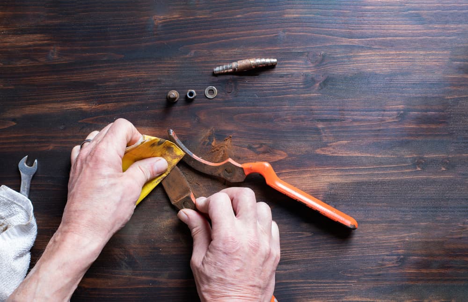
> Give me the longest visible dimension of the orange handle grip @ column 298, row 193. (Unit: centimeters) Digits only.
11.5
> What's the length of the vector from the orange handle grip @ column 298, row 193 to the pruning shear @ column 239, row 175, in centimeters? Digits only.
5.5
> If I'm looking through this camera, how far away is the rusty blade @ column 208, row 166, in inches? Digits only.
15.0
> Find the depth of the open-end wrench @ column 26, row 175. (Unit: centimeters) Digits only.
39.1
